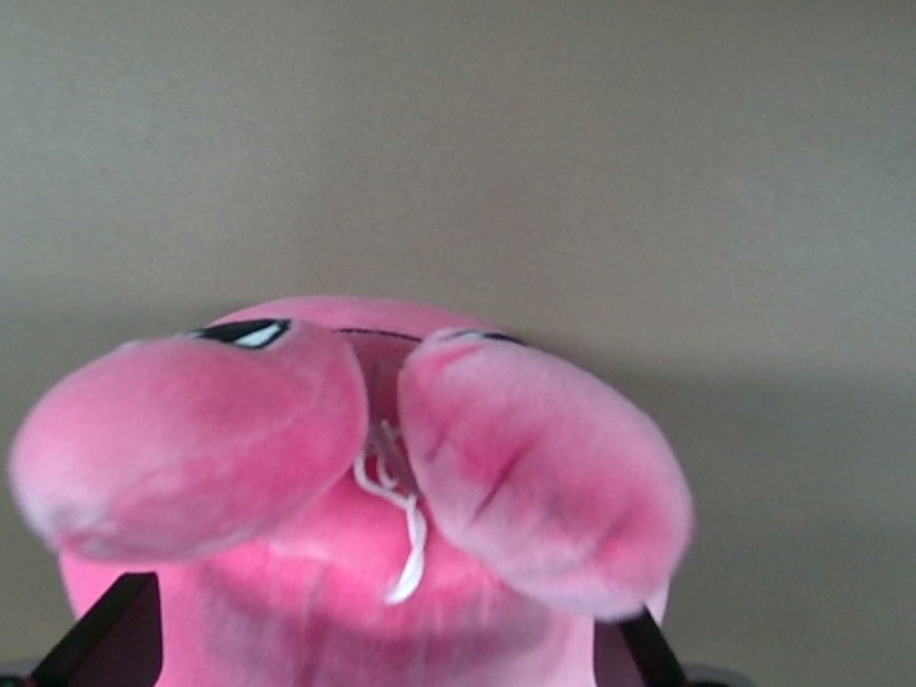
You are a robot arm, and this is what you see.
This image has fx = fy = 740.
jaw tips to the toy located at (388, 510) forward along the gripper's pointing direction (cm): 3
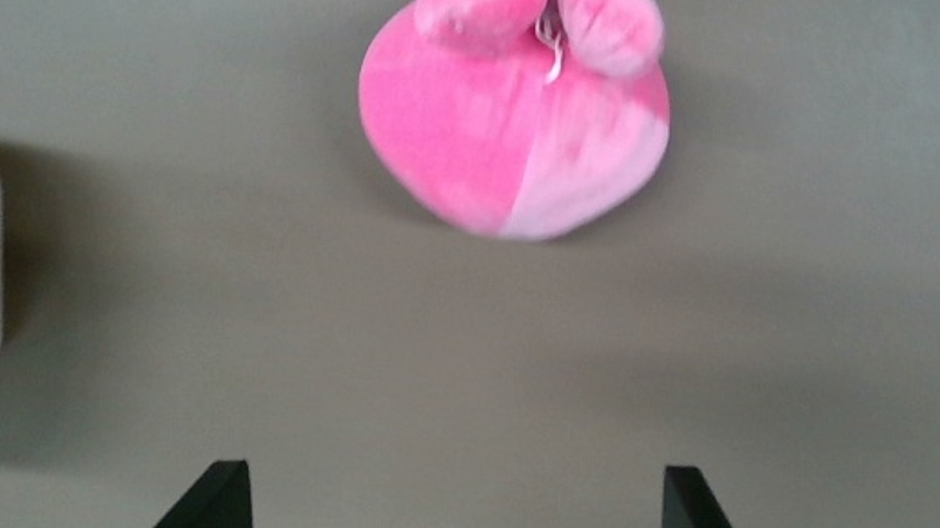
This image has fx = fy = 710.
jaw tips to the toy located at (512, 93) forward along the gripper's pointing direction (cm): 21
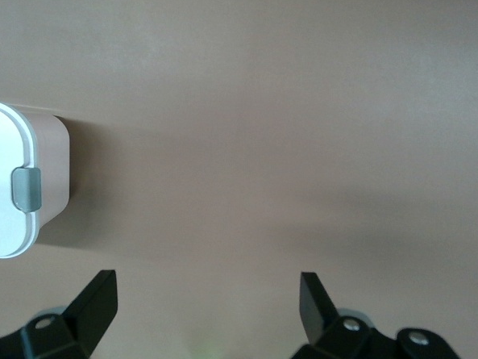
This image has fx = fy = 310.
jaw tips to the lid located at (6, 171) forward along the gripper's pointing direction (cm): 28
